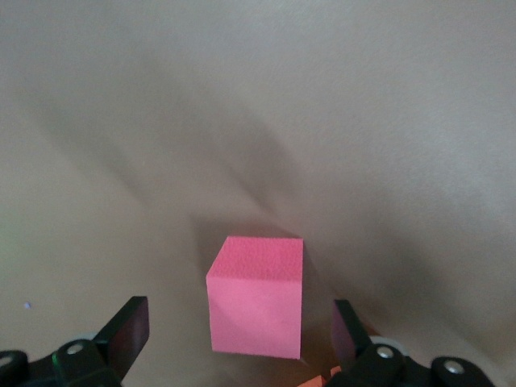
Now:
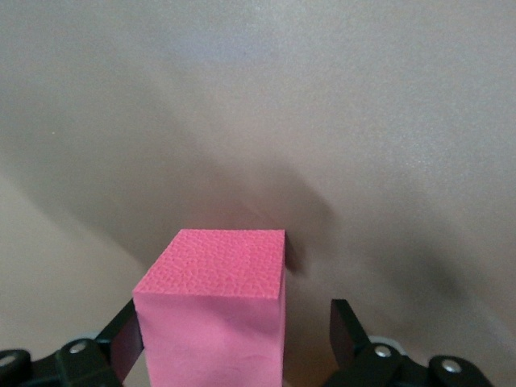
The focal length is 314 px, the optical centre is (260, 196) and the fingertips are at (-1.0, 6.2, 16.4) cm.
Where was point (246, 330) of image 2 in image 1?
[279, 304]
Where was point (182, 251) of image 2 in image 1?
[232, 251]
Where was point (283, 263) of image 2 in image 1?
[301, 262]
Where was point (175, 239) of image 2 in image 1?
[225, 243]
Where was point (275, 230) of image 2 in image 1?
[295, 238]
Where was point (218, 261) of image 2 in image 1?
[259, 259]
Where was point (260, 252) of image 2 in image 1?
[287, 254]
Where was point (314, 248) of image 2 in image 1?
[323, 252]
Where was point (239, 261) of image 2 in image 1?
[273, 259]
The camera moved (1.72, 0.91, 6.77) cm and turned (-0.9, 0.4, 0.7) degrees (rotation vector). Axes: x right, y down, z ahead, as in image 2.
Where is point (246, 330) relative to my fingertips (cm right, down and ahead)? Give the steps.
Match in image 1: (279, 304)
Lens distortion: small
Corrected for the turn = (279, 304) rotated by (0.9, -0.4, -0.7) degrees = (278, 298)
Parallax in x = 278 − 246 = 32 px
Pixels from centre = 278 − 260 = 18 px
Depth = (focal length × move right − pixels from centre × move ahead) ÷ parallax = (314 × 1.72 − 18 × 6.77) ÷ 32 = (540.08 − 121.86) ÷ 32 = 418.22 ÷ 32 = 13.1 cm
Right of the camera = (x − centre x) × depth ÷ focal length = (246 − 260) × 13.1 ÷ 314 = -0.6 cm
Down from the camera = (y − centre y) × depth ÷ focal length = (330 − 196) × 13.1 ÷ 314 = 5.6 cm
Offset = (right, down, depth) − fingertips = (-0.6, 5.6, 13.1) − (-1.0, 6.2, 16.4) = (0.4, -0.6, -3.3) cm
Between the fingers? maybe
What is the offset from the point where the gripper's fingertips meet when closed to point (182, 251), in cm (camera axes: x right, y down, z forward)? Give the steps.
Match in image 1: (232, 251)
Lens distortion: small
Corrected for the turn = (232, 251) rotated by (0.9, -0.4, -0.7) degrees = (231, 246)
Parallax in x = 231 − 182 = 49 px
Pixels from centre = 231 − 260 = -29 px
Depth = (focal length × move right − pixels from centre × move ahead) ÷ parallax = (314 × 1.72 − (-29) × 6.77) ÷ 49 = (540.08 − (-196.33)) ÷ 49 = 736.41 ÷ 49 = 15.0 cm
Right of the camera = (x − centre x) × depth ÷ focal length = (182 − 260) × 15.0 ÷ 314 = -3.7 cm
Down from the camera = (y − centre y) × depth ÷ focal length = (251 − 196) × 15.0 ÷ 314 = 2.6 cm
Offset = (right, down, depth) − fingertips = (-3.7, 2.6, 15.0) − (-1.0, 6.2, 16.4) = (-2.7, -3.6, -1.4) cm
Between the fingers? no
